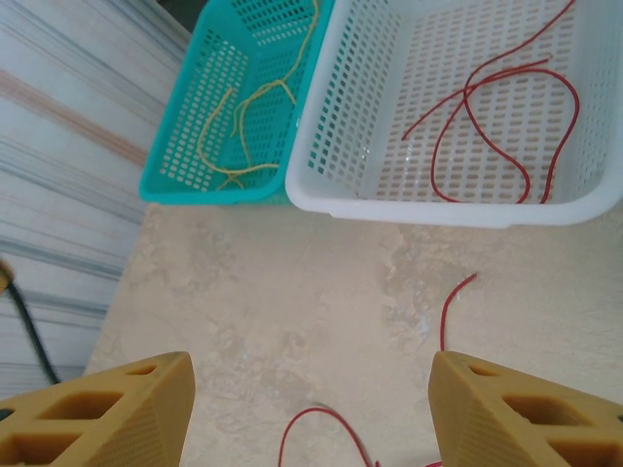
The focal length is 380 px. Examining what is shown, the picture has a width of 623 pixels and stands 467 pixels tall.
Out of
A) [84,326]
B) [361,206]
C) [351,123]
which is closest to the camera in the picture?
[361,206]

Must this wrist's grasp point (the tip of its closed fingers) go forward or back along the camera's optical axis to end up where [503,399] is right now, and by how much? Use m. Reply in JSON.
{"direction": "back", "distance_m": 0.024}

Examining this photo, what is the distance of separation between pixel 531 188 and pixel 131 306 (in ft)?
1.936

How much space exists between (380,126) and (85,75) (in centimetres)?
52.8

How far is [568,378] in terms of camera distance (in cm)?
28.8

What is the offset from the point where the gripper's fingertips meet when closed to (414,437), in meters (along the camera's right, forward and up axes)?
(0.091, 0.240, -0.147)

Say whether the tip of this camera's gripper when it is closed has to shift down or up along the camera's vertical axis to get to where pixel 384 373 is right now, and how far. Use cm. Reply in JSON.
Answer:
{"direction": "down", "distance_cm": 10.2}

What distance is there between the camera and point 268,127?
1.889ft

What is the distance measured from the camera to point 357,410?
369 mm

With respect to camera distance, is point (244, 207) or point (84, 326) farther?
point (84, 326)

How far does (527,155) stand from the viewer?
352mm

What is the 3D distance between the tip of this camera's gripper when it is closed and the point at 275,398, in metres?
0.364

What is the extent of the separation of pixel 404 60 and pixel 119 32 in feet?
1.736

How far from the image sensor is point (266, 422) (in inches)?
16.53

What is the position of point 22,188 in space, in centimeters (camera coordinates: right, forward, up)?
(-45.3, 60.2, 6.8)

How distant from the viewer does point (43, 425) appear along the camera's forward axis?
61 mm

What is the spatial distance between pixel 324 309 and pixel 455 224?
199 mm

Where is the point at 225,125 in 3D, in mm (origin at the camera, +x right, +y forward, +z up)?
(-135, 617, 169)

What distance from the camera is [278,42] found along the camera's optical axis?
0.620 metres

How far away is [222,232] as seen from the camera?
1.847 feet

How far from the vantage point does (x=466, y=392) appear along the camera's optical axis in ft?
0.243

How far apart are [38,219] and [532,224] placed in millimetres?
699

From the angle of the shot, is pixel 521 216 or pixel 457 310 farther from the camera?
pixel 457 310

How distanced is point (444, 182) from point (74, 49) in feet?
2.088

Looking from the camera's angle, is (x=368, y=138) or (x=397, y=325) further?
(x=368, y=138)

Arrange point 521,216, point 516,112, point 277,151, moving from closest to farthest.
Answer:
point 521,216 < point 516,112 < point 277,151

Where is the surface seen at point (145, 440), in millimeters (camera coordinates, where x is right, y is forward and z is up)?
(-30, 70, -39)
